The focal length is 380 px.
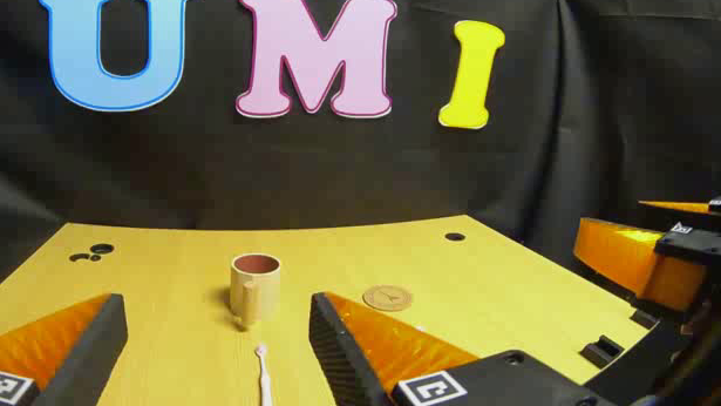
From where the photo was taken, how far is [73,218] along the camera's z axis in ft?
2.205

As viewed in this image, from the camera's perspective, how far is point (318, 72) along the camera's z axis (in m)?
0.744

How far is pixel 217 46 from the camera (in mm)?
637

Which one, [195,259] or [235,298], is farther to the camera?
[195,259]

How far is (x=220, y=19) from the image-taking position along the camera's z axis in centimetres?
61.4

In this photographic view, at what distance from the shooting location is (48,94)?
1.709 ft

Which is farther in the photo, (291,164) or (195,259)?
(291,164)

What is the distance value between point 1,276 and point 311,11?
39.60 inches

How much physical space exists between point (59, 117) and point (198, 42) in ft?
1.145

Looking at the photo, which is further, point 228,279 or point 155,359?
point 228,279

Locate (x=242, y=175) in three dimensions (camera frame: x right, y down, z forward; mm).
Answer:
(-260, -67, 795)

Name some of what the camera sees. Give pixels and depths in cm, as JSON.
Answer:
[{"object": "toothbrush", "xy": [265, 388], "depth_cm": 40.7}, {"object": "coaster", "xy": [387, 298], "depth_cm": 66.4}, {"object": "cup", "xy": [254, 286], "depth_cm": 50.3}]

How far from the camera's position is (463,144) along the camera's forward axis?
988 millimetres

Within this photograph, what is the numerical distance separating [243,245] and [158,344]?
1.231ft

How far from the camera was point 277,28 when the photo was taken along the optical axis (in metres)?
0.668

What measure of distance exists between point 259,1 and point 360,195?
1.818ft

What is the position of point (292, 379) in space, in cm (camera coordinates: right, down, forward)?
(-6.3, 26.2, 43.8)

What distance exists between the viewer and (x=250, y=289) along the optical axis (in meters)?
0.503
